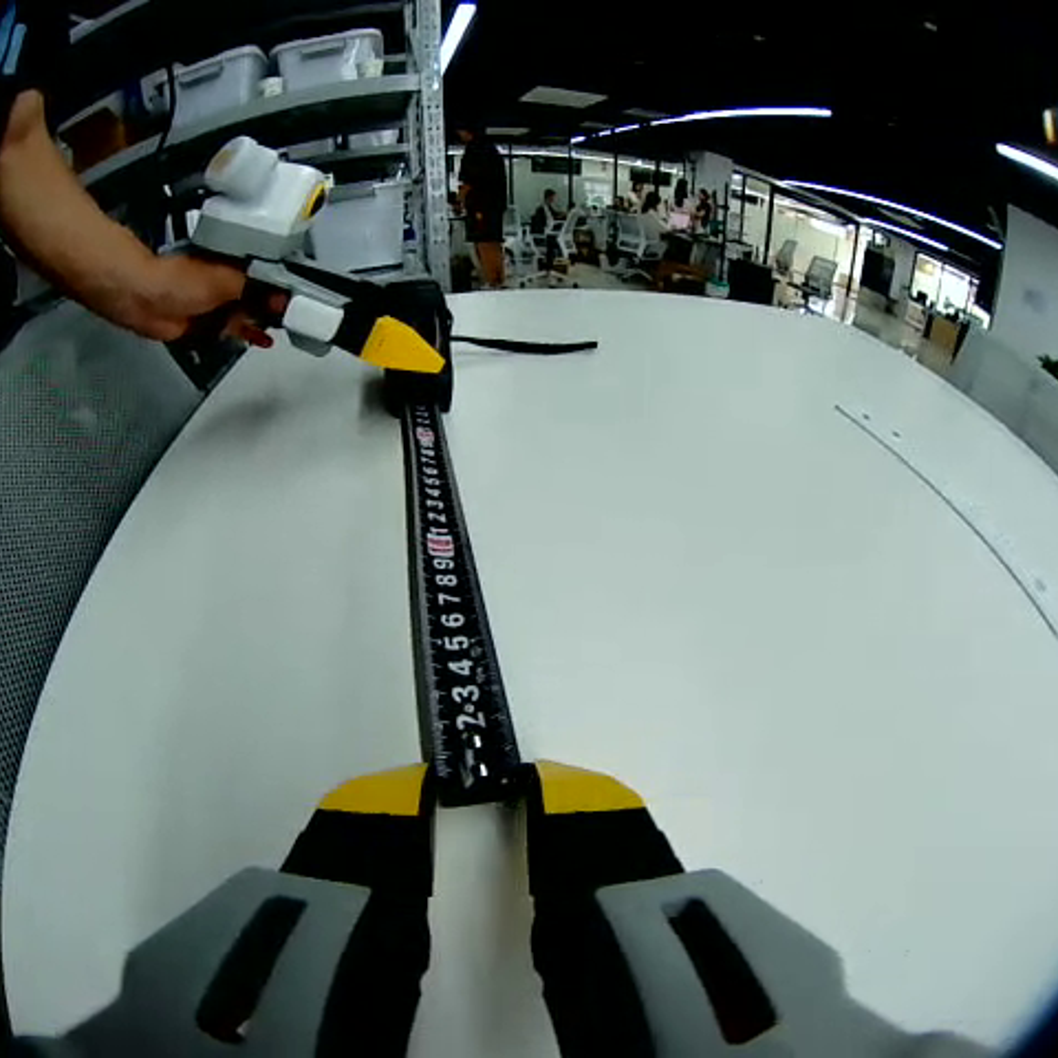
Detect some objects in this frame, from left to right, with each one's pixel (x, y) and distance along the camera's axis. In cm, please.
- clear plastic storage bin: [360, 225], 99.8 cm
- office chair: [521, 252], 401.0 cm
- office chair: [631, 241], 409.3 cm
- office chair: [816, 283], 373.6 cm

